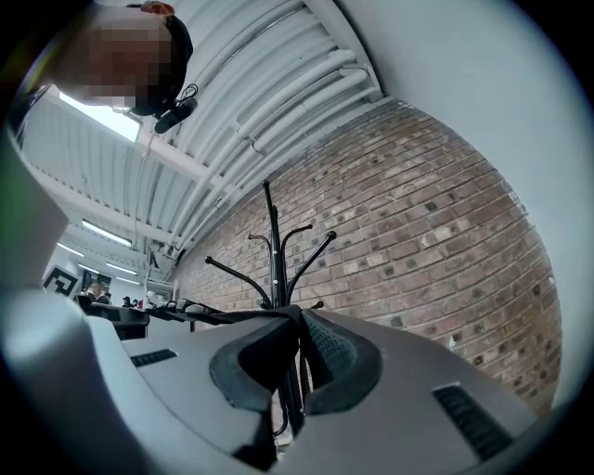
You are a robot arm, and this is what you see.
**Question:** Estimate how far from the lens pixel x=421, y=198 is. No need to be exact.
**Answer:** 45 cm

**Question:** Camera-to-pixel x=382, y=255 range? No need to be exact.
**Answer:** 49 cm

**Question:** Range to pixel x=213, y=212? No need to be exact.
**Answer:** 154 cm

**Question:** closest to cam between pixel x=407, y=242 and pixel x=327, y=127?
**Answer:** pixel x=407, y=242

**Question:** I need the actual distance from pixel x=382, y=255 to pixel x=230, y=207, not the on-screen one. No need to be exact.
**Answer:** 163 cm

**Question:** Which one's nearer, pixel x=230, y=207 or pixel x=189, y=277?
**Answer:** pixel x=230, y=207

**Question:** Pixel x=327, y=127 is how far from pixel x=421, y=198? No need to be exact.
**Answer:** 95 cm

